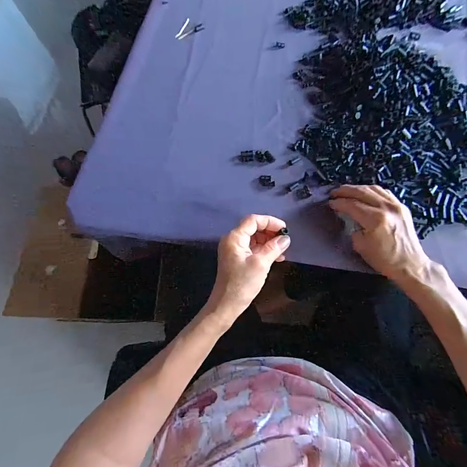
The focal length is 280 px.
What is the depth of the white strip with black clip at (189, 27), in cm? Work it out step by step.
Edge pixels: (175, 37), (203, 25)
Physical size ≈ 5.8 cm
Size in pixels = √((203 - 175)² + (37 - 25)²) = 30 px
Depth = focal length × physical size / size in pixels = 280 × 5.8 / 30 = 54.1 cm
